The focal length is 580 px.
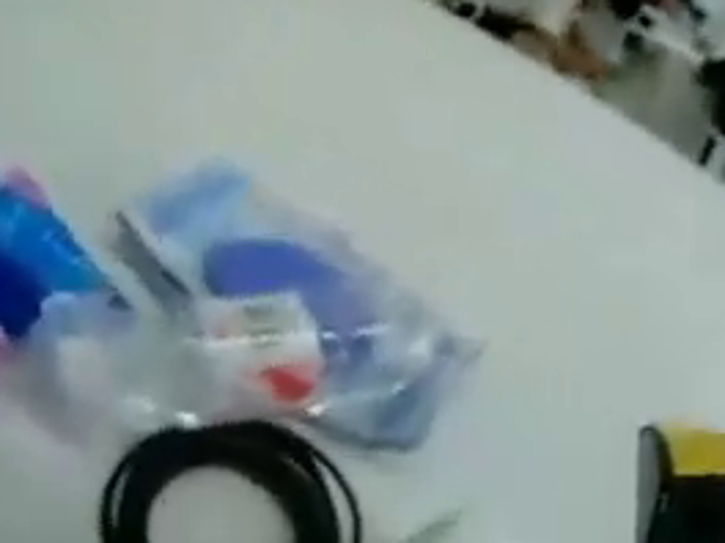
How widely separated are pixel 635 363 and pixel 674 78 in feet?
8.983

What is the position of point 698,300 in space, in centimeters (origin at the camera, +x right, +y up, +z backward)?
(37.0, -4.4, -56.8)

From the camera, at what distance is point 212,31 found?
62.3 cm

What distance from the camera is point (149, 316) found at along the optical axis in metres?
0.306

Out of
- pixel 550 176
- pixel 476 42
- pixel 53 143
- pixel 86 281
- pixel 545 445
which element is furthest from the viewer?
pixel 476 42

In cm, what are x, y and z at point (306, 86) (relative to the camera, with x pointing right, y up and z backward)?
(-5.8, 19.6, -59.4)

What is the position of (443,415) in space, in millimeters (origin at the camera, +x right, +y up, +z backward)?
(48, -85, -336)

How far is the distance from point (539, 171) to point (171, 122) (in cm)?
41.7

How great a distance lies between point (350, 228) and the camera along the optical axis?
434mm

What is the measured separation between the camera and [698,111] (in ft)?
8.200

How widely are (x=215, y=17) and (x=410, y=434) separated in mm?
581

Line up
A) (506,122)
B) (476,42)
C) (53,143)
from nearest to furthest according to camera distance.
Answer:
(53,143), (506,122), (476,42)

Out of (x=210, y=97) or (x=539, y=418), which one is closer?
(x=539, y=418)

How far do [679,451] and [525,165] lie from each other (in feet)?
1.938

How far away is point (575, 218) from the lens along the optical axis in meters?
0.597

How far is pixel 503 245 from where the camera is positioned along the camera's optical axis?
50.1cm

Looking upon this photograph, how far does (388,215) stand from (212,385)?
0.259 m

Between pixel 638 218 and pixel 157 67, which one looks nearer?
pixel 157 67

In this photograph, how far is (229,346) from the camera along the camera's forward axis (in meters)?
0.241

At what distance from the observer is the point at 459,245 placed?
47.3 centimetres

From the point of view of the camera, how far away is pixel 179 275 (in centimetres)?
32.0

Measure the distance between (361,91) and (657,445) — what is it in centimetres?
58.8

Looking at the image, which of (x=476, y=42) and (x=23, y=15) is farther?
(x=476, y=42)
